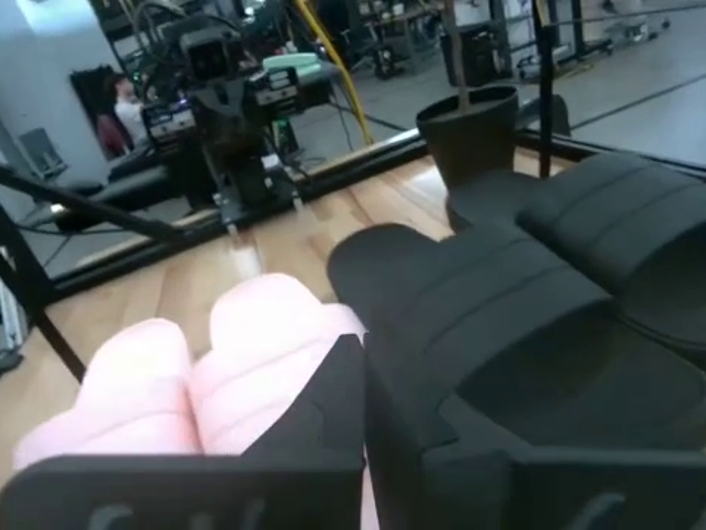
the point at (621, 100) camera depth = 3178 mm
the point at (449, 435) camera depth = 64 mm
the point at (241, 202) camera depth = 746 mm
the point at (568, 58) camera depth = 4106 mm
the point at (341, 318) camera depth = 245 mm
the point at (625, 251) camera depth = 233 mm
